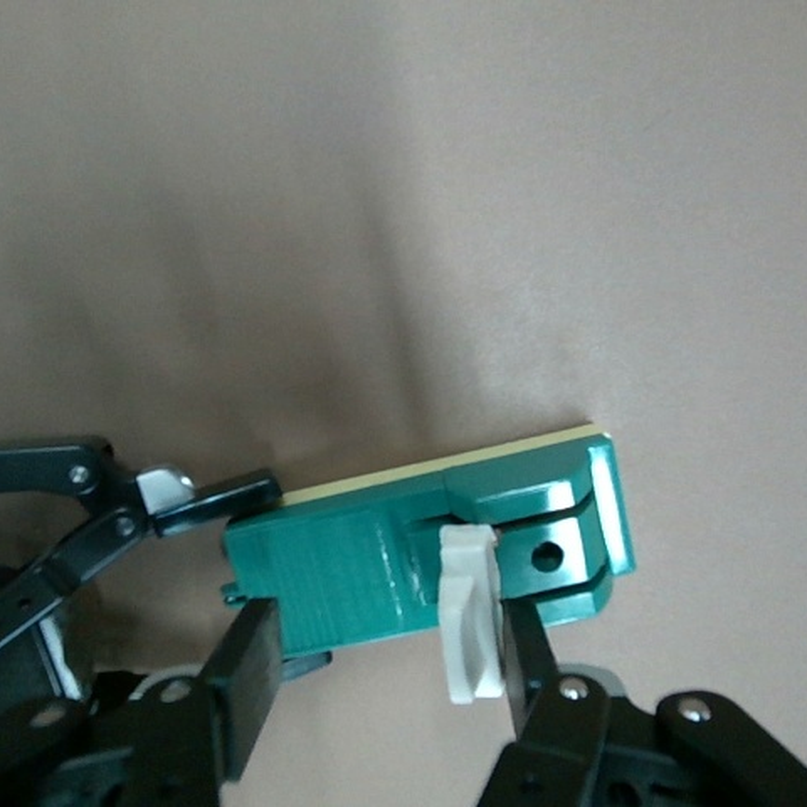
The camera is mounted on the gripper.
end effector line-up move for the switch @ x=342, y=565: Left 1.4 centimeters; up 1.0 centimeters.
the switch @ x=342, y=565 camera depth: 19.1 centimeters.
